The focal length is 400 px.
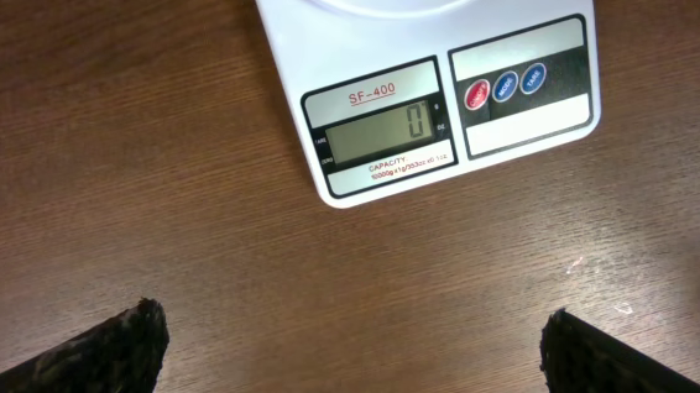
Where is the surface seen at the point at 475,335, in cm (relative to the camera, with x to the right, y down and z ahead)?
(7.7, 8.5, 24.5)

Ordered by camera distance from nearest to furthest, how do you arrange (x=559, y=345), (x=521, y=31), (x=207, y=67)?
1. (x=559, y=345)
2. (x=521, y=31)
3. (x=207, y=67)

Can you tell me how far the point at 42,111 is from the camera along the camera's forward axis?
0.21 m

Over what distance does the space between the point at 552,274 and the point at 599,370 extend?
17.9 cm

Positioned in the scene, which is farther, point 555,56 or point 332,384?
point 332,384

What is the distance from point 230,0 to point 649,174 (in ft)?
0.82

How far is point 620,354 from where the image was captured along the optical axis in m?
0.07

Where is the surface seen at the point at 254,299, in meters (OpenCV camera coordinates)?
(-0.056, 0.060, 0.236)

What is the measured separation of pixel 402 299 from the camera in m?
0.24

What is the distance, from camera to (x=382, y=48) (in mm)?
186

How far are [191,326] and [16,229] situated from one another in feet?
0.35

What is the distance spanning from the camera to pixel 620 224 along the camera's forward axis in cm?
23.2

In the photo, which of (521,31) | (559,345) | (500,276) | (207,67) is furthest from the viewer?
(500,276)

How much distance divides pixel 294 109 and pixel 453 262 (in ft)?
0.41

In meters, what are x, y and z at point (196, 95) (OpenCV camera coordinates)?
(-0.080, -0.053, 0.211)

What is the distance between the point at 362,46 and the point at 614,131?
0.15 metres

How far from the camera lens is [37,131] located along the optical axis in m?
0.21

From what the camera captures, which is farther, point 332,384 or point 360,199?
point 332,384

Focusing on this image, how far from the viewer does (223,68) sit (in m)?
0.21

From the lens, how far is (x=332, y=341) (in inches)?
9.59

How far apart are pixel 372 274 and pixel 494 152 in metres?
0.10

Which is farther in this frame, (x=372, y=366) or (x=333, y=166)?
(x=372, y=366)

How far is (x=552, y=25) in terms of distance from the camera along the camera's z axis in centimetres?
18.7
